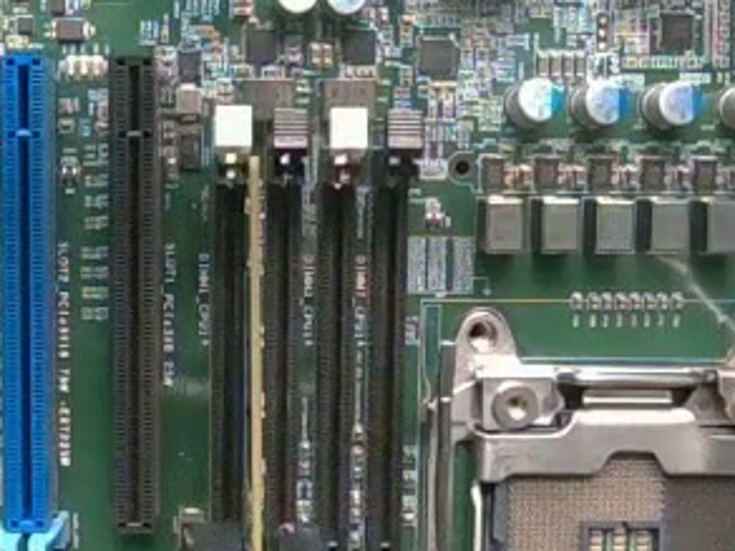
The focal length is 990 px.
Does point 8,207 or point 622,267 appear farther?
point 622,267

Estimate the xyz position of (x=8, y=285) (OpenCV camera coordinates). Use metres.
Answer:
(-0.067, 0.002, 0.177)

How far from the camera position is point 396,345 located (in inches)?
7.71

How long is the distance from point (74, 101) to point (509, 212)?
0.085 metres

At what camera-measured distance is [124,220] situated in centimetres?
18.0

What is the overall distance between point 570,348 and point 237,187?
0.073 m

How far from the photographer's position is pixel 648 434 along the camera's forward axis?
0.663ft

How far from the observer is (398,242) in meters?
0.194

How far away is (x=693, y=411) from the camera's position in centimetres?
20.6

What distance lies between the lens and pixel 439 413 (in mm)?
179

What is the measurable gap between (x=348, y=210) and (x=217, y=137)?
0.107 ft

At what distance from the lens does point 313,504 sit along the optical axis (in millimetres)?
198

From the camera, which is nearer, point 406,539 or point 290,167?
point 290,167

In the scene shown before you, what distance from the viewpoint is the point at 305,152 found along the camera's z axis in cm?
17.4

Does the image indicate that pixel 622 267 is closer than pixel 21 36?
No

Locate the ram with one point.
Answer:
(258,368)

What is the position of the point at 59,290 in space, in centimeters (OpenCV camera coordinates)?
(-6.0, 0.3, 18.7)
